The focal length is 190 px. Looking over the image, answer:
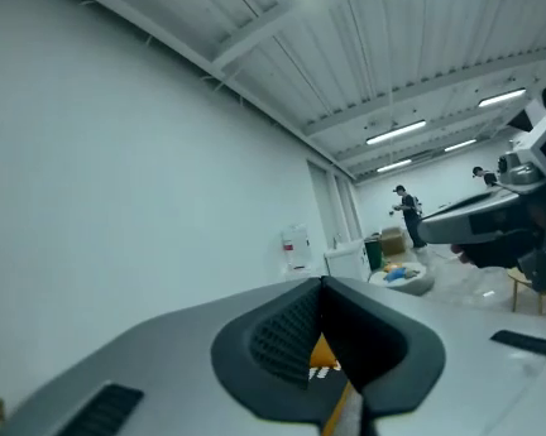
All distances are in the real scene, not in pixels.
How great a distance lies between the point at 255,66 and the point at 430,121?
4.38 m

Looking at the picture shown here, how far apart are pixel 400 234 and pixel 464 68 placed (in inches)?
172.07

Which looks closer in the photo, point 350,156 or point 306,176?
point 306,176

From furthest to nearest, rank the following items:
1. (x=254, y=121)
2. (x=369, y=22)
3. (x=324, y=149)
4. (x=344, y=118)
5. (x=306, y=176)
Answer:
(x=324, y=149) > (x=306, y=176) > (x=344, y=118) > (x=254, y=121) > (x=369, y=22)

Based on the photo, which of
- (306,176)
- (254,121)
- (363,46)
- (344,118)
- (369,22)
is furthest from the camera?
(306,176)

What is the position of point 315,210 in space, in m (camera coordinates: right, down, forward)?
(0.718, -0.122, 3.229)

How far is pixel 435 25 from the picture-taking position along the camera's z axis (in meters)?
0.95

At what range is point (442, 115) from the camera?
2.98m

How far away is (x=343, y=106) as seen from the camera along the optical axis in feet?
8.41

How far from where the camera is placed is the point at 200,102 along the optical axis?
150.0 centimetres

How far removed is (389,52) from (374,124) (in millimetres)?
1893

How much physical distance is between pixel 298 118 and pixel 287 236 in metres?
1.96

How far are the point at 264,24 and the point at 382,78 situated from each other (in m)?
1.90

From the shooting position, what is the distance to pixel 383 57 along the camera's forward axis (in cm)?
154.0

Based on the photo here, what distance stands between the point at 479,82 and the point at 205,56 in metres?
4.61

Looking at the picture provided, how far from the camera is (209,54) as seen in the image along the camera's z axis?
1319mm

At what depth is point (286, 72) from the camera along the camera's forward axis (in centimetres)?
180.1

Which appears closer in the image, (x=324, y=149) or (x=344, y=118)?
(x=344, y=118)

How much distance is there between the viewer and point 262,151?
2.22 m

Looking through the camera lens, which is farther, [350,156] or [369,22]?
[350,156]

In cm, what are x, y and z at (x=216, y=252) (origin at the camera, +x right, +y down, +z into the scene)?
(-40.5, 24.7, 141.2)

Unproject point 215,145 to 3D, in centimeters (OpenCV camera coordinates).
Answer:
(-51.5, -60.6, 160.1)

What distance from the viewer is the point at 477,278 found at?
1.65 metres
